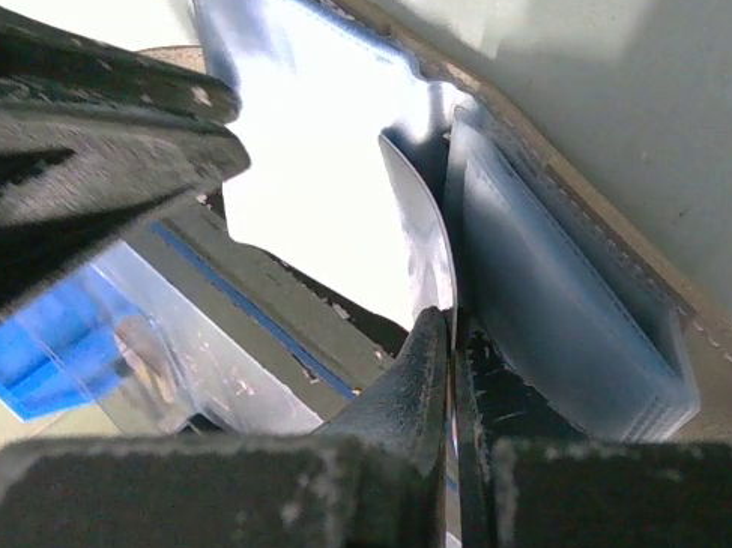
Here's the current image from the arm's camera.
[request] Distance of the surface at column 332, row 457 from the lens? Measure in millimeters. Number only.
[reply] 35
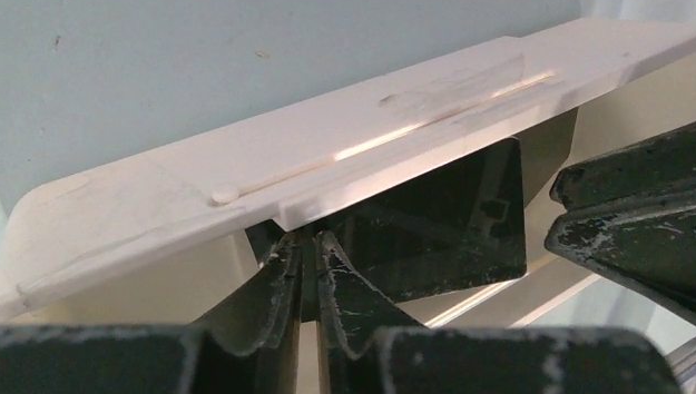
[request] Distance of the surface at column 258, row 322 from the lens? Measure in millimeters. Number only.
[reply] 79
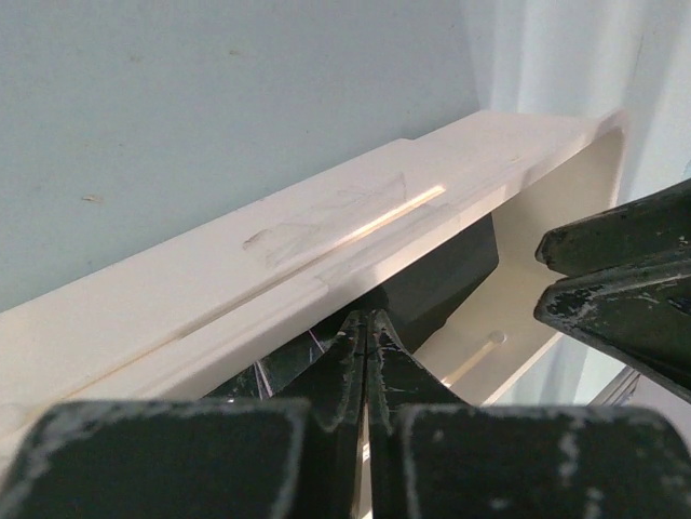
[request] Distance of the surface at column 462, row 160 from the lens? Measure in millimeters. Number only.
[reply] 152
